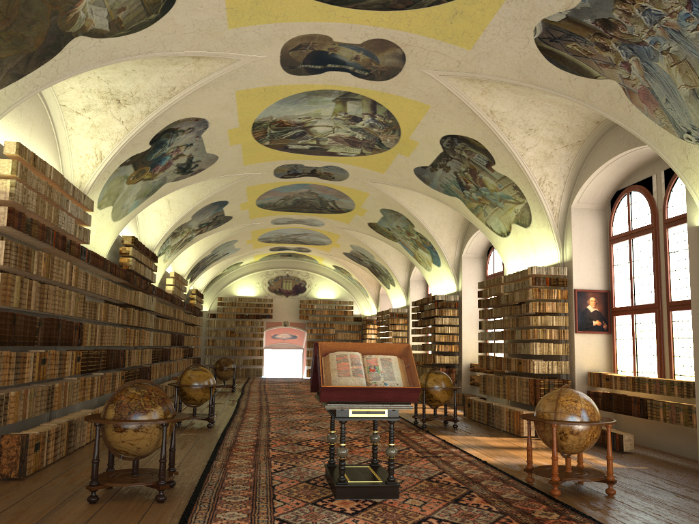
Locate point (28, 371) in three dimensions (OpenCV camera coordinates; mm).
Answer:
(-5011, 1520, 9442)

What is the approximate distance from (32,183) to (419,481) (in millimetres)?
7381

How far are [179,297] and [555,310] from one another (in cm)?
1714

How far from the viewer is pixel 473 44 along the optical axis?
1054cm

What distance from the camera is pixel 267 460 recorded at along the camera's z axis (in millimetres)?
10011

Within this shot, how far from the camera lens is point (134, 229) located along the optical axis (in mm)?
19627

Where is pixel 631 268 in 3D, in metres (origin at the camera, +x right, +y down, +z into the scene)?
(6.07, -0.12, 13.01)

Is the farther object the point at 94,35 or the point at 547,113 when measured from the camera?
the point at 547,113

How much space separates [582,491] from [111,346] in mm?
13365

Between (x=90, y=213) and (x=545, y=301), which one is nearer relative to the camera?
(x=90, y=213)

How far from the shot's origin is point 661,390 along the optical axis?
435 inches

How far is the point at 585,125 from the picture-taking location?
1266 centimetres

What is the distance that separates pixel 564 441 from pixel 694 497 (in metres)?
1.85

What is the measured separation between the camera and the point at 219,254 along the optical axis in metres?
30.6

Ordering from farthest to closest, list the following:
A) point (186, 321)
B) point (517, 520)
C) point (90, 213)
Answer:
1. point (186, 321)
2. point (90, 213)
3. point (517, 520)

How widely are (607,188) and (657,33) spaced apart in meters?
5.70

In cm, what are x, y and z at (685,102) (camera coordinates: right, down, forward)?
(498, -255, 898)

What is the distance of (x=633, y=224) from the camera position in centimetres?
1314

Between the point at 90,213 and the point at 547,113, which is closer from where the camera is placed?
the point at 547,113

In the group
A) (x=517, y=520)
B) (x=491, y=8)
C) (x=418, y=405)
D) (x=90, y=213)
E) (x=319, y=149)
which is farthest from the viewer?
(x=418, y=405)

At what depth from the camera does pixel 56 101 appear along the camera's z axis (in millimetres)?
11561

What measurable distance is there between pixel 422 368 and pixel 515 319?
8921mm

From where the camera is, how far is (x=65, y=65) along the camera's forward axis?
893 cm
